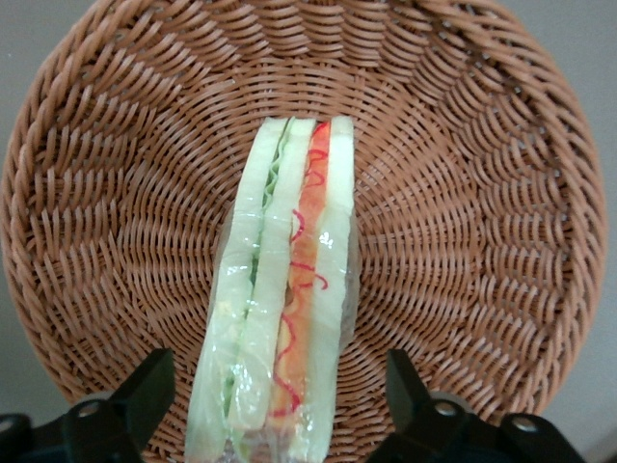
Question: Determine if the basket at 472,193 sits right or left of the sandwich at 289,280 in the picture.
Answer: right

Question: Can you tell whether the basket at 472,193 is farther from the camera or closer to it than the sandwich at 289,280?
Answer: farther

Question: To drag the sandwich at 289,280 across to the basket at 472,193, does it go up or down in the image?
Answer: up

